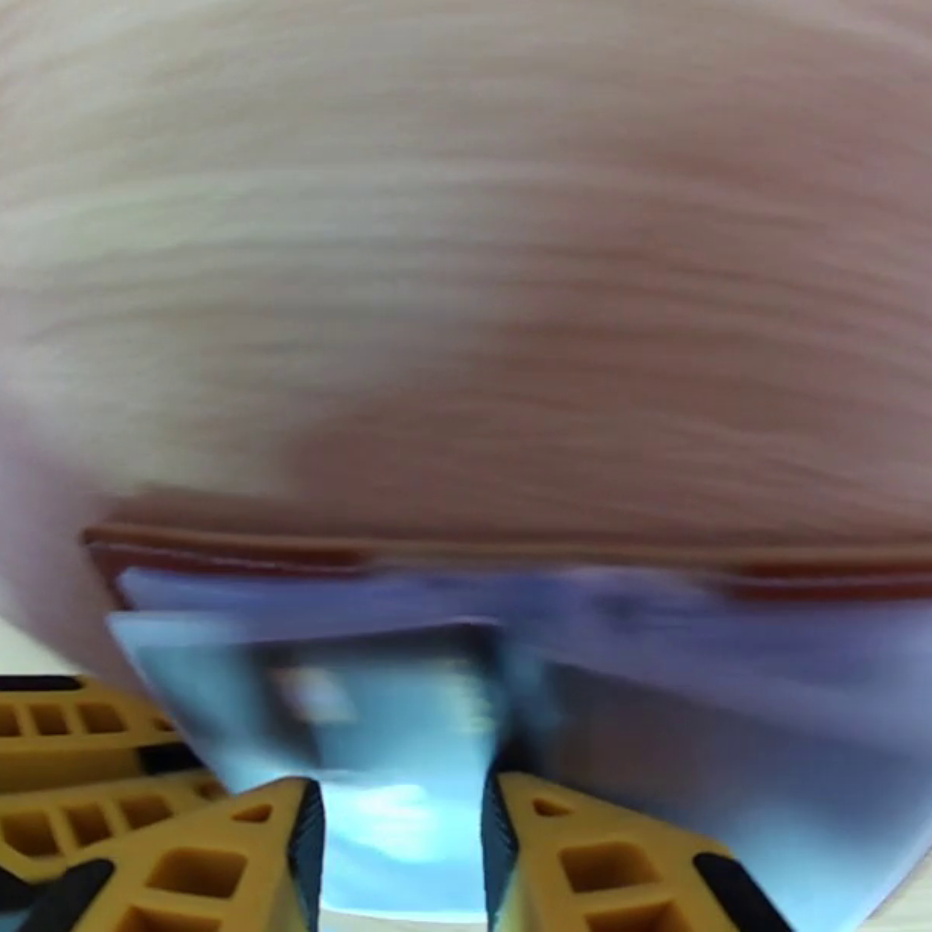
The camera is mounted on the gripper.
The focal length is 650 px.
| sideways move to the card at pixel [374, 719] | Left: 0.5 centimetres. |
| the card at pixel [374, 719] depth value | 9.1 centimetres. |
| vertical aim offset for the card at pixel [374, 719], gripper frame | Up: 1.2 centimetres. |
